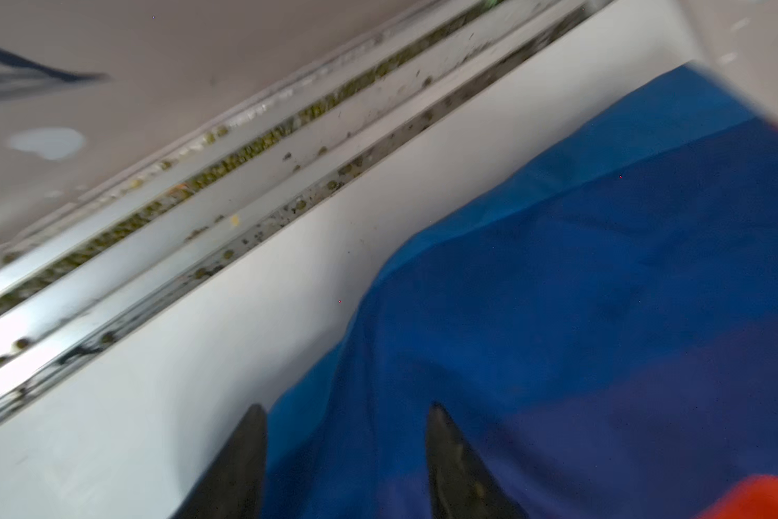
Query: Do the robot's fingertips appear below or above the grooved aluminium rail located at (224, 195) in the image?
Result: below
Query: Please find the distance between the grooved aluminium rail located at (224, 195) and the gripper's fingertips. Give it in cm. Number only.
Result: 13.5
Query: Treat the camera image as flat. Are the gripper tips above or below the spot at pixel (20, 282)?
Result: below
